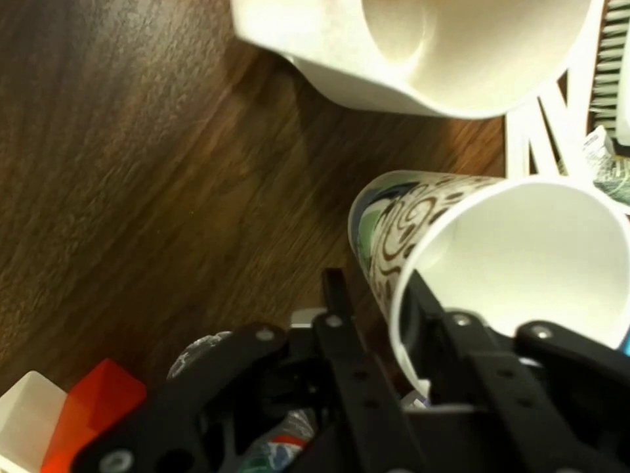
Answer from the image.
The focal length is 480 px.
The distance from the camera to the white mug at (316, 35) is 14.6 cm.
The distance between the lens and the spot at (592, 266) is 18.2 cm.
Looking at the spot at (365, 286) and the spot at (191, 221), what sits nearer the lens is the spot at (191, 221).
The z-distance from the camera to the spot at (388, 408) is 8.7 cm.
